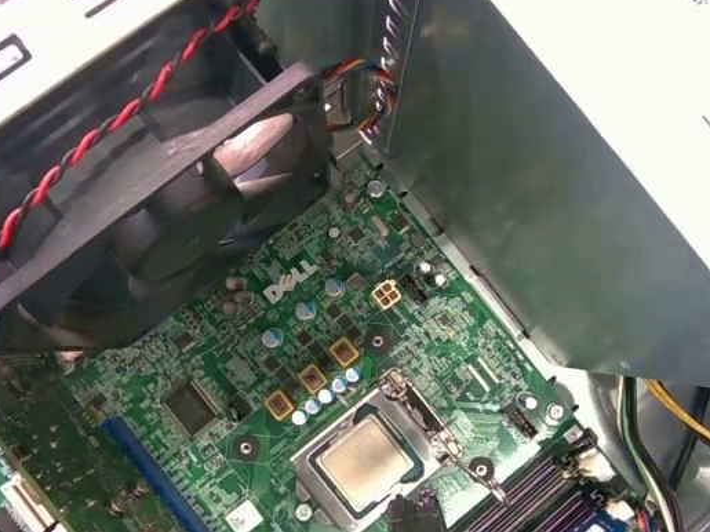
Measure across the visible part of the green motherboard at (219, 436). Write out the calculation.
Real size ~ 18.5 cm
Edges: (60, 517), (484, 302)
Size in the image = sqrt((484 - 60)**2 + (517 - 302)**2) = 475 px
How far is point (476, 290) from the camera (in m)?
0.259
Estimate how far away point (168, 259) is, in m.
0.151
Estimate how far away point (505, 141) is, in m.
0.152
